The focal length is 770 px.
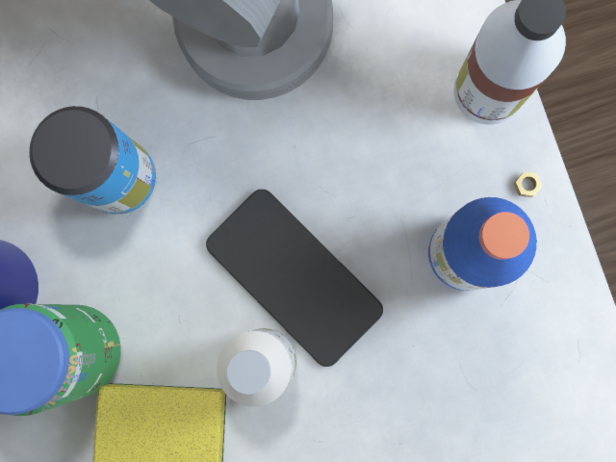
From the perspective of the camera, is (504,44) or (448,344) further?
(448,344)

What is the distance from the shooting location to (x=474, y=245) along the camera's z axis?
0.523 meters

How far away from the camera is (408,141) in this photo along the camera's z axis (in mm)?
672

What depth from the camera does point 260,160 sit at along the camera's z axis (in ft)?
2.219

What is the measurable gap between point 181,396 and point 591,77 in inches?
37.36

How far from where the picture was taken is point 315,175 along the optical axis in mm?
673

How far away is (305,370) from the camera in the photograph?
656 millimetres

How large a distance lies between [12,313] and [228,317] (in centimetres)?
18.9

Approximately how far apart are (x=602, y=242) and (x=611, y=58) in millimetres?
307

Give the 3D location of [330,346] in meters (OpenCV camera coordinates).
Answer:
(0.019, 0.097, 0.649)

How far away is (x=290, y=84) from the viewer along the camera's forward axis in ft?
2.157

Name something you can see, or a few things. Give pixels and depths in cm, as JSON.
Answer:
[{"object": "nut", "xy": [535, 184], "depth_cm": 65.7}, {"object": "phone", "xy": [295, 277], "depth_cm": 65.6}, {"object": "can", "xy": [91, 161], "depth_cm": 55.7}, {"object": "bottle", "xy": [510, 59], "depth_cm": 53.1}]

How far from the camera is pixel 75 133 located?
1.837ft

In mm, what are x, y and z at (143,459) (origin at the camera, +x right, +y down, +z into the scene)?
(-133, 185, 627)

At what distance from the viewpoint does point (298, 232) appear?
660 millimetres

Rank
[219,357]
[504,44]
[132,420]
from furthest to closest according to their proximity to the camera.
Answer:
[132,420], [219,357], [504,44]

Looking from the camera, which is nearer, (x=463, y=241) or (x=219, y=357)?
(x=463, y=241)

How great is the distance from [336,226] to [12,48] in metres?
0.334
